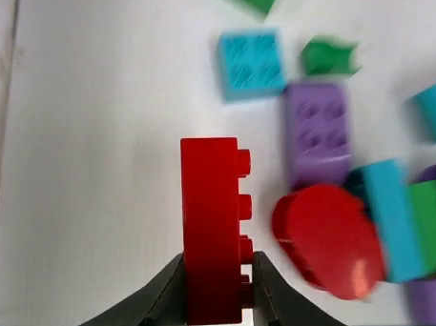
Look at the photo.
Question: Please, the length of the red four-stud brick near 213,230?
Answer: 2.3 inches end to end.

Question: What width must the gripper clear to close on the red four-stud brick near 213,230?
Answer: Approximately 0.7 inches.

